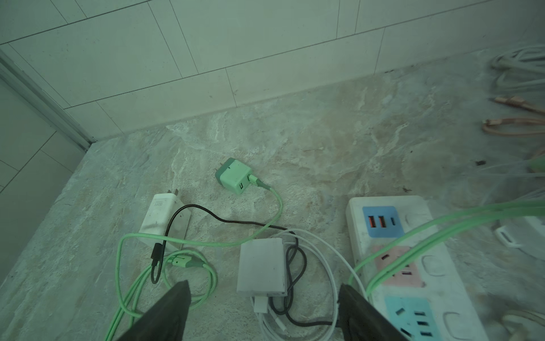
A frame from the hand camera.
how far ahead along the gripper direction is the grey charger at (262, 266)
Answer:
Looks like 0.080 meters.
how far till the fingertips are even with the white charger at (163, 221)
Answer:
The white charger at (163, 221) is 0.126 meters ahead.
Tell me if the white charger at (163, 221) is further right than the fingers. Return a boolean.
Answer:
False
